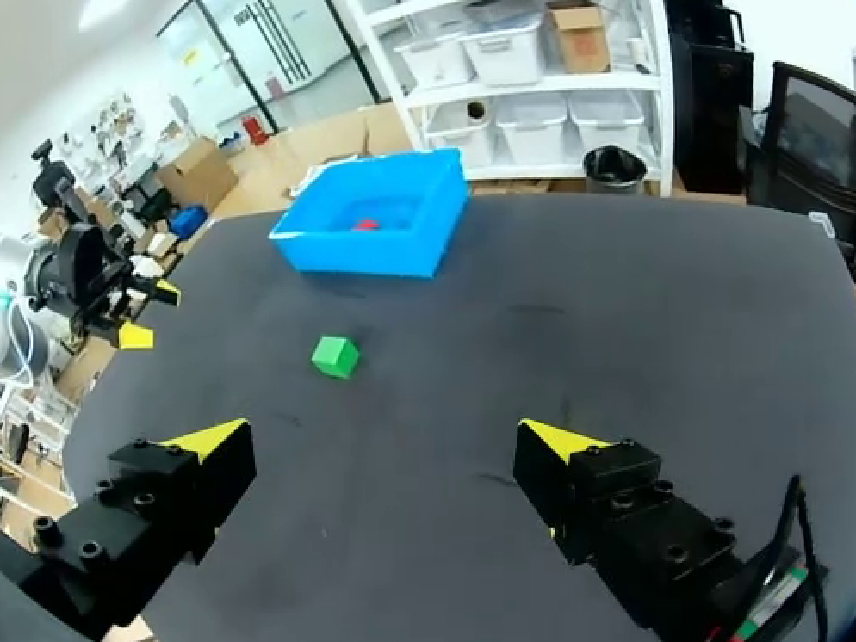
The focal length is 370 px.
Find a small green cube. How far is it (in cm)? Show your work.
Position in the image: (331, 355)
Opposite edges: (315, 345), (355, 365)
Span in the image = sqrt((355 - 315)^2 + (365 - 345)^2) = 45 px
Actual span ≈ 4.4 cm
Depth = focal length * actual span / span in the image = 370 * 4.4 / 45 = 36.2 cm
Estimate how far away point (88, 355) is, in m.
2.432
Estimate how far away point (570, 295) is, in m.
0.316
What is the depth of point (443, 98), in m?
1.320
